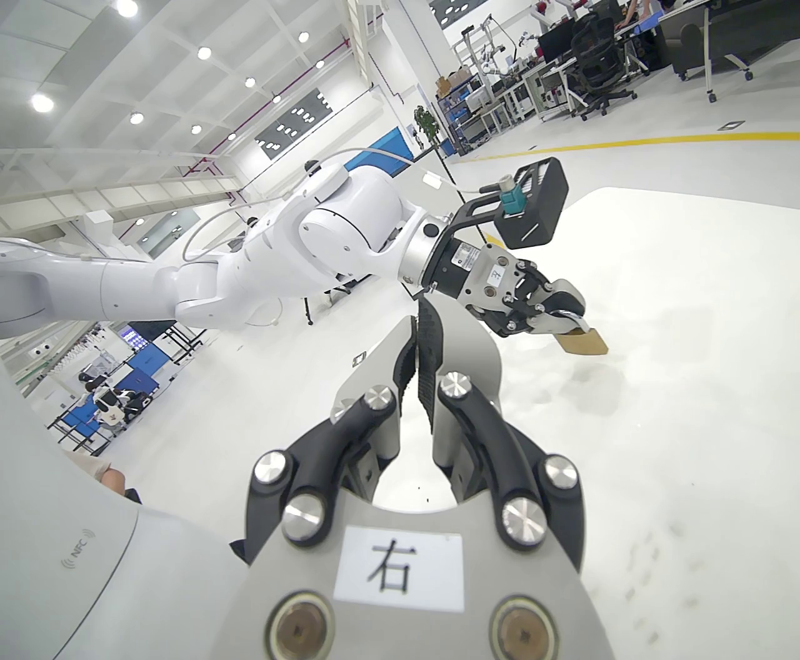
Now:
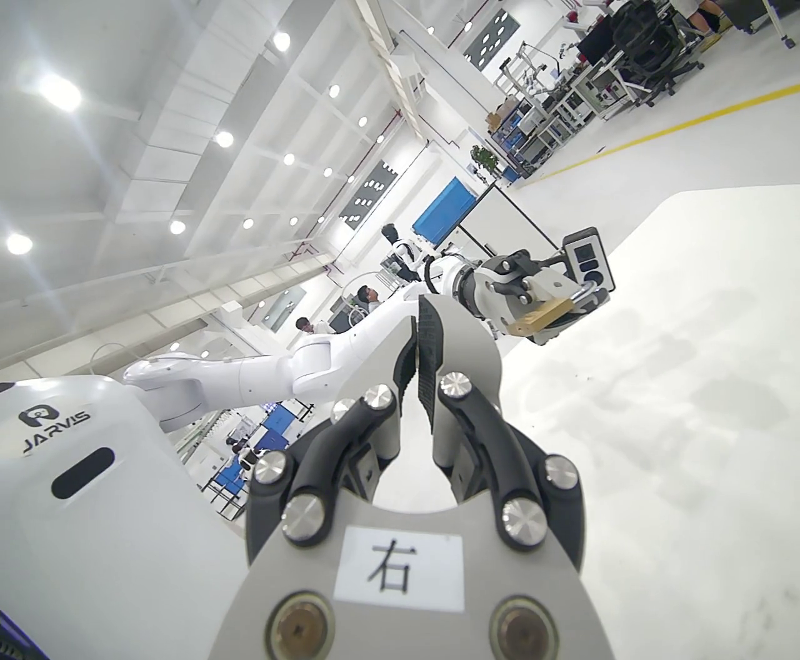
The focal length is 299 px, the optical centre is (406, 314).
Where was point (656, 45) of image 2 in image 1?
[604, 63]
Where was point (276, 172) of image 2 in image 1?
[185, 64]
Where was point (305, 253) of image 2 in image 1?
[205, 171]
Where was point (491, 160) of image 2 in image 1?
[432, 126]
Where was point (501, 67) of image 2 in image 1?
[463, 33]
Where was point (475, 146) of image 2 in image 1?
[420, 107]
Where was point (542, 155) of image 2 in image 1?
[480, 137]
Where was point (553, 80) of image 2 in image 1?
[507, 65]
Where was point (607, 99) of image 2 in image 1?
[550, 101]
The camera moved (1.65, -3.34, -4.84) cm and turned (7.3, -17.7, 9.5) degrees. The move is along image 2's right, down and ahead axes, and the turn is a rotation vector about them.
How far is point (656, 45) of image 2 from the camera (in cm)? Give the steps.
In image 1: (604, 63)
Lens distortion: too large to triangulate
Depth ~ 312.0 cm
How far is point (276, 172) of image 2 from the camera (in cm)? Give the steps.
In image 1: (185, 64)
Lens distortion: too large to triangulate
Depth ~ 465.8 cm
